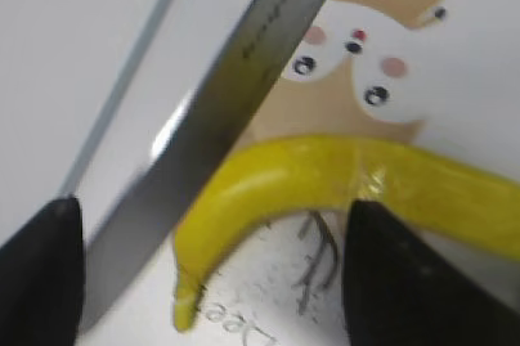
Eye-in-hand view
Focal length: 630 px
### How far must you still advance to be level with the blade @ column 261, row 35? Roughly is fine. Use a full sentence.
The along-axis distance from the fingertips to the blade @ column 261, row 35 works out to 9 inches.

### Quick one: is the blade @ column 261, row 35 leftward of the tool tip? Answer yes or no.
no

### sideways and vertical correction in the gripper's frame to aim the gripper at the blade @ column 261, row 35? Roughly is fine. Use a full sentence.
To line the gripper up with the blade @ column 261, row 35 in its own frame, it should move 1 inch to the right and 1 inch down.

